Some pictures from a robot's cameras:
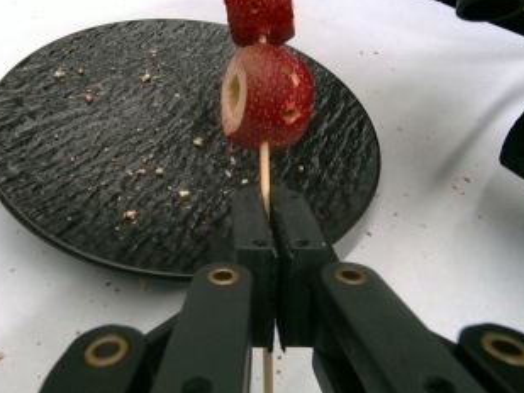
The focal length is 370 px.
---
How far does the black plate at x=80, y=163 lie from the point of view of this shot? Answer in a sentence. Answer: That's 170 mm.
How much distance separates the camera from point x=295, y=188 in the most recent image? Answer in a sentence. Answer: The camera is 189 mm from point x=295, y=188 in the most recent image.
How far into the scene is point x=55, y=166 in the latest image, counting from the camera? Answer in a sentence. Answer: It's about 162 mm away.
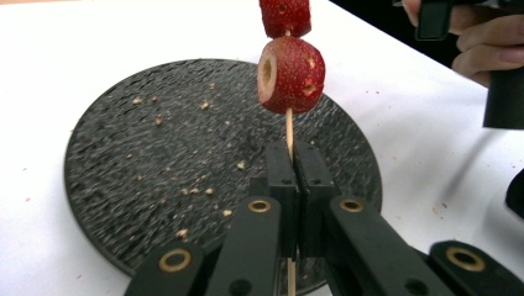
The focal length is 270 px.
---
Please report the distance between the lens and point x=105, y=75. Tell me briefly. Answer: Roughly 238 mm.
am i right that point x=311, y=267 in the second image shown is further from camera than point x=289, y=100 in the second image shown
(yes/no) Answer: yes
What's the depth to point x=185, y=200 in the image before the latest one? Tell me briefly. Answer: 172 mm or so.
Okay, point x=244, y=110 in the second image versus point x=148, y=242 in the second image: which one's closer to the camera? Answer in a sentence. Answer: Point x=148, y=242 in the second image is closest.
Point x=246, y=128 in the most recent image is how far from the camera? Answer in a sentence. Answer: Its depth is about 216 mm.
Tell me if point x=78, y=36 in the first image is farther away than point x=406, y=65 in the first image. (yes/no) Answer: no
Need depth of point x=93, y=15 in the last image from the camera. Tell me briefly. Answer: Roughly 303 mm from the viewpoint.
